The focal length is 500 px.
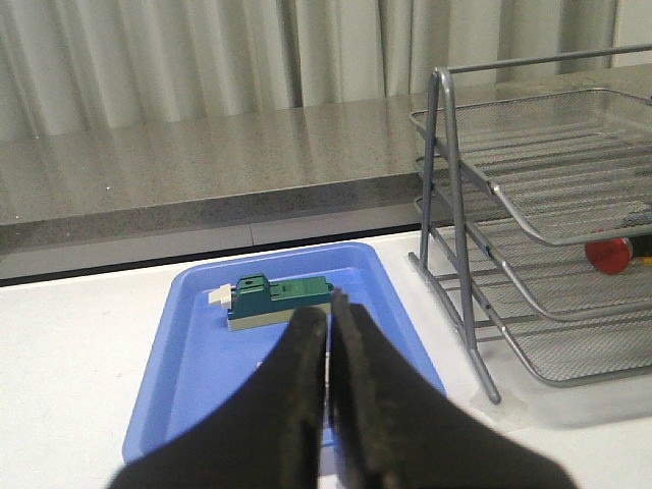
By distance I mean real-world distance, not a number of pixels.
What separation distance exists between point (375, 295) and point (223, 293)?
17.6cm

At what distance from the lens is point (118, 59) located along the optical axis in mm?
1233

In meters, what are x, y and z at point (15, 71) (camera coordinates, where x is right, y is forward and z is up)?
(-0.764, 1.237, 0.369)

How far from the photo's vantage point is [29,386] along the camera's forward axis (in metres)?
0.528

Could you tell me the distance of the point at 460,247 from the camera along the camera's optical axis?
1.506 feet

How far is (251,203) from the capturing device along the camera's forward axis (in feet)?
2.383

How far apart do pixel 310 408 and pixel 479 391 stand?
1.366ft

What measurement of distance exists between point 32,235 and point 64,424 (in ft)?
1.124

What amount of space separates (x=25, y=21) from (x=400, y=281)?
1083 mm

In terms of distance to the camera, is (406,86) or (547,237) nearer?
(547,237)

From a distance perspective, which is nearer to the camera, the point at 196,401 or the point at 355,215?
the point at 196,401

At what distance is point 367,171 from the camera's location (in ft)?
2.479

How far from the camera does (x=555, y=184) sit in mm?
506

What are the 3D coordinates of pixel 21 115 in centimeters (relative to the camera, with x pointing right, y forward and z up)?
(-77.5, 128.0, 27.0)

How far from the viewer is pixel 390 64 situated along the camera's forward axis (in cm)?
126.5

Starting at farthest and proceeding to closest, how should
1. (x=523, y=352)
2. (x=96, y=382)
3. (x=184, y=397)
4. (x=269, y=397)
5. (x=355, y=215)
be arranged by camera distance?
(x=355, y=215)
(x=96, y=382)
(x=184, y=397)
(x=523, y=352)
(x=269, y=397)

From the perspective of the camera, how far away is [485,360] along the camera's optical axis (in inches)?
19.39

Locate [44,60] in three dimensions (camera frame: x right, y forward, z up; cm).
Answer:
(-67.5, 120.4, 38.5)

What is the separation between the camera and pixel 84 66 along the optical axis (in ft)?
4.048

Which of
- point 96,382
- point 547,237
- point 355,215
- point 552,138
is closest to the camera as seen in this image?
point 547,237

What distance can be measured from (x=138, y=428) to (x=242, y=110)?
98.7cm

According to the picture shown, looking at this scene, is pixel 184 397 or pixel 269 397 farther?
pixel 184 397

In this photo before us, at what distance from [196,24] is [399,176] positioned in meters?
0.763
